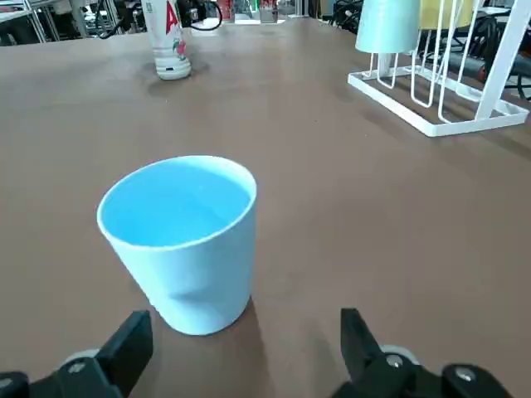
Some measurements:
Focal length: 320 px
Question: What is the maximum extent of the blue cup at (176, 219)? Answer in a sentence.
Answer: I'd say 9.9 cm.

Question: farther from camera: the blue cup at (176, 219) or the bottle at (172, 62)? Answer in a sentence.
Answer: My answer is the bottle.

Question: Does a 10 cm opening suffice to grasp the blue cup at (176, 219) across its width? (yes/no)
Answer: yes

